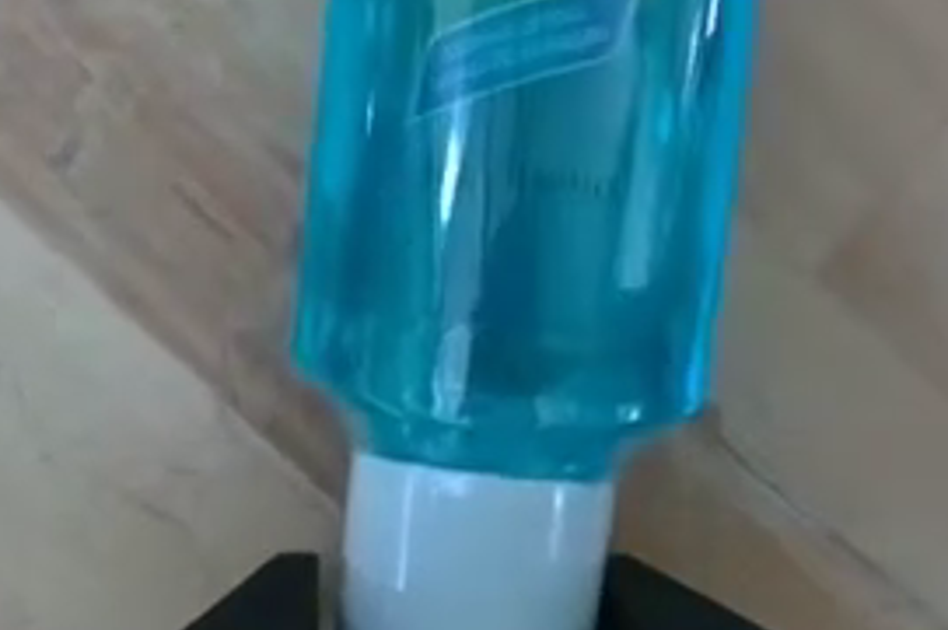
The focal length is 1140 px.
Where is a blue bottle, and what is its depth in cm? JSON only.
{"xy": [536, 85], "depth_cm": 8.5}
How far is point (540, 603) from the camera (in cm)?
9.0
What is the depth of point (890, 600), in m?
0.101
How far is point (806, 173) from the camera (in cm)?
10.0
